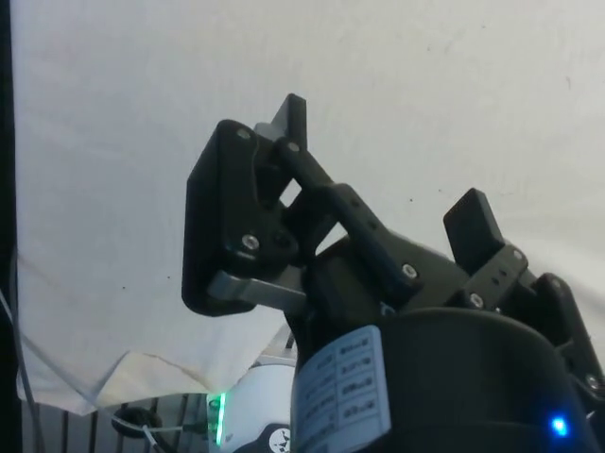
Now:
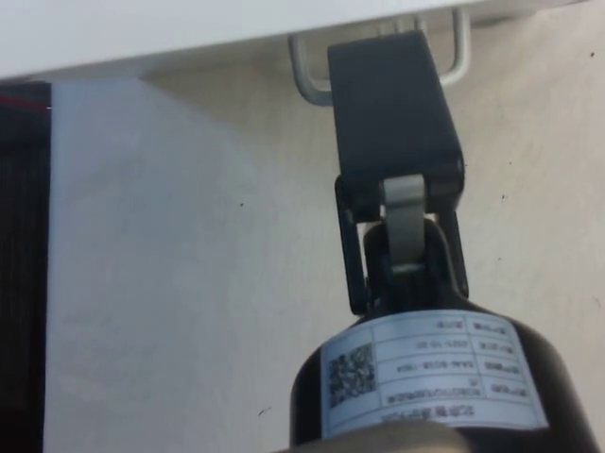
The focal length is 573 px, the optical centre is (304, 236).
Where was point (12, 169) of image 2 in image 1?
out of view
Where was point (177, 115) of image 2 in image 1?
out of view
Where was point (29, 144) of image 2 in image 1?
out of view
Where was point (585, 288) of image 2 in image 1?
[560, 65]
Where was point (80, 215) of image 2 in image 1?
out of view
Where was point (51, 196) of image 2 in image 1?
out of view
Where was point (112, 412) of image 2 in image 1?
[84, 160]
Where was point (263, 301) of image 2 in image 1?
[238, 55]
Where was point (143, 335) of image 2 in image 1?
[113, 81]
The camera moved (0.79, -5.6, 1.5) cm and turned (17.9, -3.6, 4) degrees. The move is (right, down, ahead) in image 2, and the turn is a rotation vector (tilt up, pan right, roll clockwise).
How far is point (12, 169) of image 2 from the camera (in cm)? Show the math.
In image 1: out of view, so can't triangulate
Estimated depth ~ 130.6 cm
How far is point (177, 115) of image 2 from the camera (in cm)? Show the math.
In image 1: out of view, so can't triangulate
Estimated depth ~ 51.6 cm
